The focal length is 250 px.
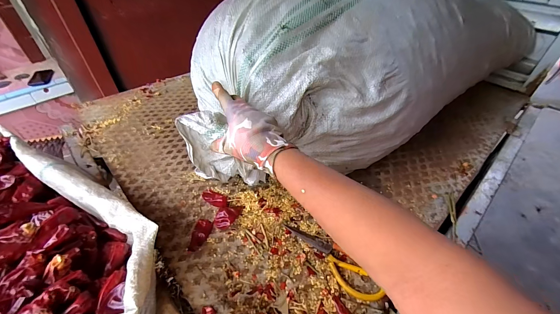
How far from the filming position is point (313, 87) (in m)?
0.375

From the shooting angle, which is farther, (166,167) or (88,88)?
(88,88)

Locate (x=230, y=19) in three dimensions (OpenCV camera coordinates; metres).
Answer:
(-0.085, -0.237, 0.436)

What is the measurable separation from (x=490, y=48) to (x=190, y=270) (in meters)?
0.788

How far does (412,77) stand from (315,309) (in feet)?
1.330

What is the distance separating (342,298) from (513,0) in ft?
2.892

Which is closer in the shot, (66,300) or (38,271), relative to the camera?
(66,300)

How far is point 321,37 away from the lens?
1.330 ft

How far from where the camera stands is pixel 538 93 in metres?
1.336

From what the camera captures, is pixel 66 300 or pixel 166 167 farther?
pixel 166 167

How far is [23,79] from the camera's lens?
1.076m

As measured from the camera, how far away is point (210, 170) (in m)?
0.450

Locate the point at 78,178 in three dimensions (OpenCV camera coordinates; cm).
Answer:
(-32.9, 3.6, 41.3)

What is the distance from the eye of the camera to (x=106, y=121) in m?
0.666

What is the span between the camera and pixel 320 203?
0.267 metres

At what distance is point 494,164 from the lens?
60.5 centimetres

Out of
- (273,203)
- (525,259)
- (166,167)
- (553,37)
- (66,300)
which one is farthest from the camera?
(525,259)

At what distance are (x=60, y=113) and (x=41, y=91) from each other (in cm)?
15.0

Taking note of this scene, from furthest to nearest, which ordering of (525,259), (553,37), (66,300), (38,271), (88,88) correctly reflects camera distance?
(88,88) → (525,259) → (553,37) → (38,271) → (66,300)

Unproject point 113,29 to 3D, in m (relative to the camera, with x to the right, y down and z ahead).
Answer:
(-0.645, -0.494, 0.975)

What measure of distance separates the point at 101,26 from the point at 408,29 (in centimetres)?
105.6

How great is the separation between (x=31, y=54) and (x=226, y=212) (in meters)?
1.292

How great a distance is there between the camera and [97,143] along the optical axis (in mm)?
611
